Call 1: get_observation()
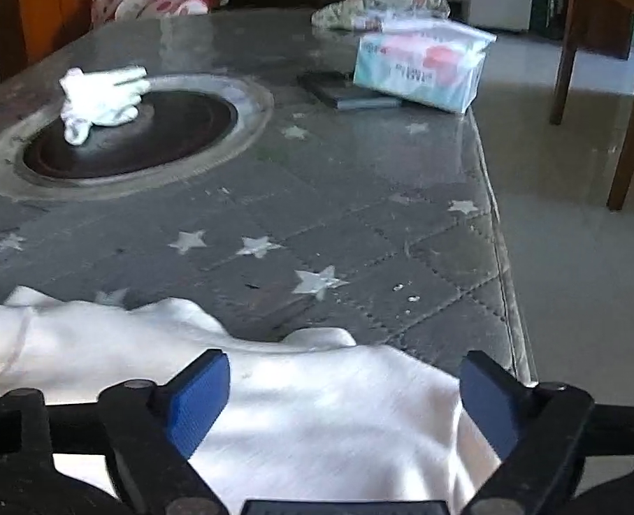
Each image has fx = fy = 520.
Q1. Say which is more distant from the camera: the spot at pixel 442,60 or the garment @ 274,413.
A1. The spot at pixel 442,60.

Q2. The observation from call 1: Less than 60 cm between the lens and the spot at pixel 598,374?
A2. No.

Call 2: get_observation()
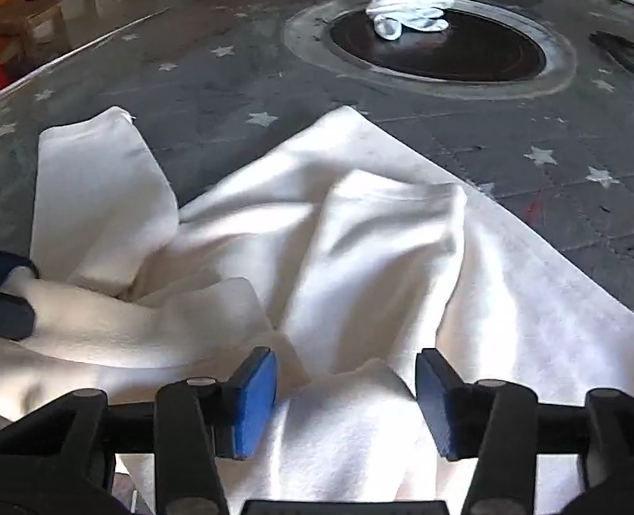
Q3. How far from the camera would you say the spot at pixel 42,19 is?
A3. Around 168 cm.

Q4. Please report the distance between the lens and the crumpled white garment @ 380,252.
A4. Around 26 cm.

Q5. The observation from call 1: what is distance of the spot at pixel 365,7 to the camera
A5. Around 82 cm.

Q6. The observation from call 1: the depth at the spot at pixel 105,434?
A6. Around 8 cm.

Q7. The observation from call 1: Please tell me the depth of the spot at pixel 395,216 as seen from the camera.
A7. Around 35 cm.

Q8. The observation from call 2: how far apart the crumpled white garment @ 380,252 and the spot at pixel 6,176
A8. Around 28 cm.

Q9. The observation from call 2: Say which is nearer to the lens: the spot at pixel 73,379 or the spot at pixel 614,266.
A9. The spot at pixel 73,379.

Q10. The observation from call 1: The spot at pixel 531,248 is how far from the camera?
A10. Around 145 cm.

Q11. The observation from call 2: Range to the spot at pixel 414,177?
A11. Around 31 cm.

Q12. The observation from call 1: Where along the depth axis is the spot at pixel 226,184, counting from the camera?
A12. Around 39 cm.

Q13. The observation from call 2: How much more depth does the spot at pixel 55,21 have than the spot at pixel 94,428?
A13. Around 168 cm.

